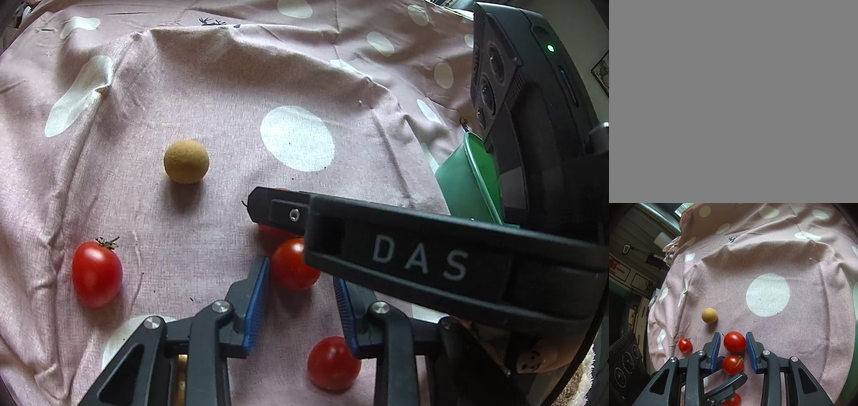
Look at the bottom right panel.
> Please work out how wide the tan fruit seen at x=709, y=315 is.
1.1 inches or so.
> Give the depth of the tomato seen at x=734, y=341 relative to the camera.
It's 4.4 inches away.
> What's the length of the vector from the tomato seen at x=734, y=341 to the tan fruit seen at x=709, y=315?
Around 2.4 inches, point to point.
